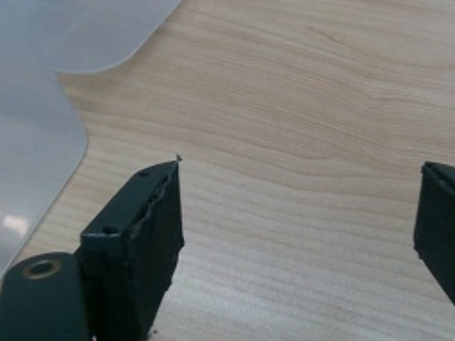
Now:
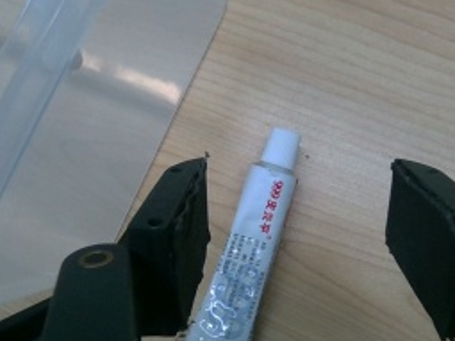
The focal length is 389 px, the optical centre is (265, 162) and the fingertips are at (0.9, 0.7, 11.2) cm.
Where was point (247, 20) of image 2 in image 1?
[104, 165]
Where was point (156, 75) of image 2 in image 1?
[3, 212]
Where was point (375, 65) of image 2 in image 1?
[226, 199]
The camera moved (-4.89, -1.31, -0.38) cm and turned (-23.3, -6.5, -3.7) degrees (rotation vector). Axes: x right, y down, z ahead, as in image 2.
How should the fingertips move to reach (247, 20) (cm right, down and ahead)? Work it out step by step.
Same point in image 1: (104, 165)
Lens distortion: small
With the camera's turn undone = (104, 165) rotated by (23.3, 6.5, 3.7) degrees = (148, -9)
Parallax in x = 148 − 247 = -99 px
Pixels from centre = 148 − 265 = -117 px
Depth = (focal length × move right − pixels from centre × move ahead) ÷ parallax = (389 × (-4.89) − (-117) × (-0.38)) ÷ (-99) = (-1902.21 − 44.46) ÷ (-99) = -1946.67 ÷ (-99) = 19.7 cm
Right of the camera = (x − centre x) × depth ÷ focal length = (247 − 265) × 19.7 ÷ 389 = -0.9 cm
Down from the camera = (y − centre y) × depth ÷ focal length = (20 − 162) × 19.7 ÷ 389 = -7.2 cm
From the fingertips = (right, down, depth) − fingertips = (-0.9, -7.2, 19.7) − (0.9, 0.7, 11.2) = (-1.8, -7.9, 8.5) cm
Is that point where the fingertips would close? no
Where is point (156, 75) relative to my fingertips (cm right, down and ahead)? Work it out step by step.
Same point in image 1: (3, 212)
Lens distortion: small
With the camera's turn undone = (3, 212) rotated by (23.3, 6.5, 3.7) degrees = (57, 37)
Parallax in x = 57 − 156 = -99 px
Pixels from centre = 57 − 265 = -208 px
Depth = (focal length × move right − pixels from centre × move ahead) ÷ parallax = (389 × (-4.89) − (-208) × (-0.38)) ÷ (-99) = (-1902.21 − 79.04) ÷ (-99) = -1981.25 ÷ (-99) = 20.0 cm
Right of the camera = (x − centre x) × depth ÷ focal length = (156 − 265) × 20.0 ÷ 389 = -5.6 cm
Down from the camera = (y − centre y) × depth ÷ focal length = (75 − 162) × 20.0 ÷ 389 = -4.5 cm
From the fingertips = (right, down, depth) − fingertips = (-5.6, -4.5, 20.0) − (0.9, 0.7, 11.2) = (-6.5, -5.2, 8.8) cm
Is that point where the fingertips would close? no
